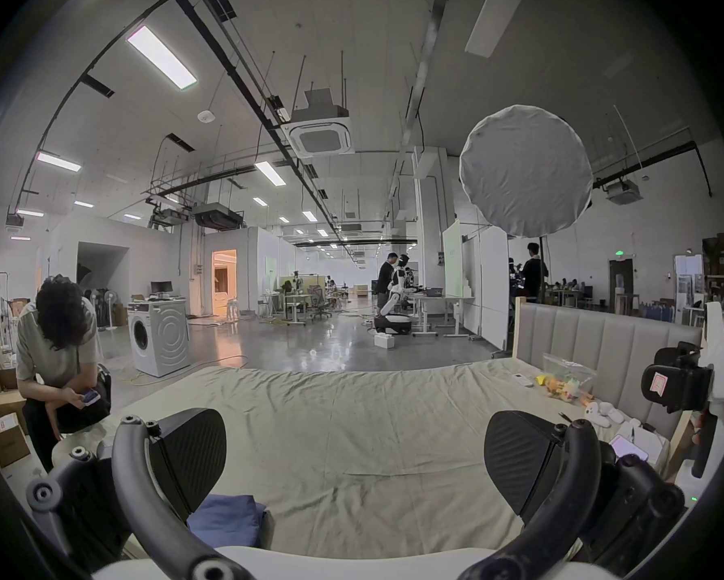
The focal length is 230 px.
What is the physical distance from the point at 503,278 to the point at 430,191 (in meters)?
4.34

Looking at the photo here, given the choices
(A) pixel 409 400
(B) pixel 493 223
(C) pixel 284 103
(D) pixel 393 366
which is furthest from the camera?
(C) pixel 284 103

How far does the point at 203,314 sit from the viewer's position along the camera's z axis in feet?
21.21

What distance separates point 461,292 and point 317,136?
356.5 cm

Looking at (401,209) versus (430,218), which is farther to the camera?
(401,209)

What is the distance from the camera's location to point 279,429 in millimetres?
650

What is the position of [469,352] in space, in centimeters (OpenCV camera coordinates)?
(150.5, 86.4, 294.5)

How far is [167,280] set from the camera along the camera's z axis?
19.003 feet

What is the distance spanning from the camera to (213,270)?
676.1cm

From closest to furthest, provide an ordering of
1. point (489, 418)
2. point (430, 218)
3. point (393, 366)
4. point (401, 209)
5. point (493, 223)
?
point (489, 418) < point (493, 223) < point (393, 366) < point (430, 218) < point (401, 209)

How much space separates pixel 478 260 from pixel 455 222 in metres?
0.95

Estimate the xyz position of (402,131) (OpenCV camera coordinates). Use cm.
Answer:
(109.3, -425.8, 523.9)

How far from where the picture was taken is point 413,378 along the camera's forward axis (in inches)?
43.38

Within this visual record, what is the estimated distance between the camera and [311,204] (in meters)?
7.76

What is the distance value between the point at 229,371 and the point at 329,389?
0.65 meters

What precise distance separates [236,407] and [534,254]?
5.00 m

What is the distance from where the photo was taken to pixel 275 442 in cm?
57.1

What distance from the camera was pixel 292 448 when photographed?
0.55 metres

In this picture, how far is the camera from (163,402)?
679 millimetres

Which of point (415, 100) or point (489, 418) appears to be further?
point (415, 100)

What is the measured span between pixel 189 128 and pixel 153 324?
555.3 cm

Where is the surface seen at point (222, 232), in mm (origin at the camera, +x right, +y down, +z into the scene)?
(-4785, -2018, 6910)

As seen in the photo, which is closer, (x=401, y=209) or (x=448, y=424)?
(x=448, y=424)
